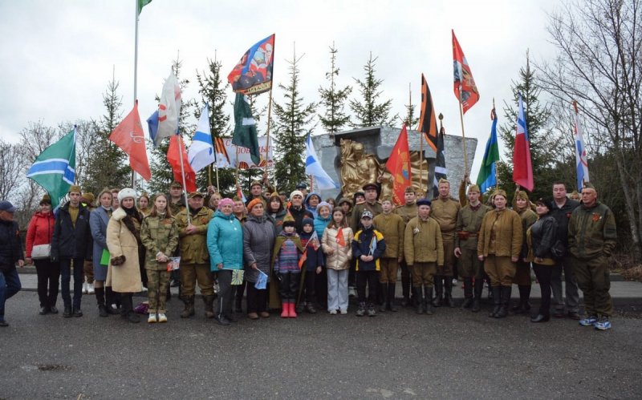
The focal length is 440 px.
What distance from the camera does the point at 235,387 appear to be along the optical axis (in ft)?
13.0

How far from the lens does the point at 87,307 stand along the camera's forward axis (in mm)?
7156

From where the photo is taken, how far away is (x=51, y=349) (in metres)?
5.05

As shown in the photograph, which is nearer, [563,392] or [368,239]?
[563,392]

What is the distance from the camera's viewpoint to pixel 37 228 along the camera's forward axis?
6719mm

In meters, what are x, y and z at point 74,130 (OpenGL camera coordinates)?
(-4.19, 1.19, -7.54)

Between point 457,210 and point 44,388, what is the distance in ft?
20.2

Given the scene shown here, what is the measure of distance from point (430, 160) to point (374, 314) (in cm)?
525

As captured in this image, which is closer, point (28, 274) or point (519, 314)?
point (519, 314)

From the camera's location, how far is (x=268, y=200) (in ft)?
25.7

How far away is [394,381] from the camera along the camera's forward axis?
417cm

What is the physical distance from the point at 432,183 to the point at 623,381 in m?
6.76

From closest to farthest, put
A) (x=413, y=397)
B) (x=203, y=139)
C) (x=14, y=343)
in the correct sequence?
(x=413, y=397) < (x=14, y=343) < (x=203, y=139)

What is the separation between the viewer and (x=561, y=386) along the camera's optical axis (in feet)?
13.4

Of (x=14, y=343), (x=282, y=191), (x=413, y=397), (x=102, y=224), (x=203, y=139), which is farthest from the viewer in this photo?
(x=282, y=191)

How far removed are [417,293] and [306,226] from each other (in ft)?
6.67

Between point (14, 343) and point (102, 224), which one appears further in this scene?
point (102, 224)

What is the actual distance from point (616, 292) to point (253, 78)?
7.99 meters

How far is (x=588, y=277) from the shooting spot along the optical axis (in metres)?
6.21

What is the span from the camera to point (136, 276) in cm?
630

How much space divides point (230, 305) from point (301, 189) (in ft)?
12.0

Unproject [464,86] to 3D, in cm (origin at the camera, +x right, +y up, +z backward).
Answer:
(292, 231, -904)

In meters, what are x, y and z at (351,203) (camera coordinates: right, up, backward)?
(0.58, -0.06, -8.26)
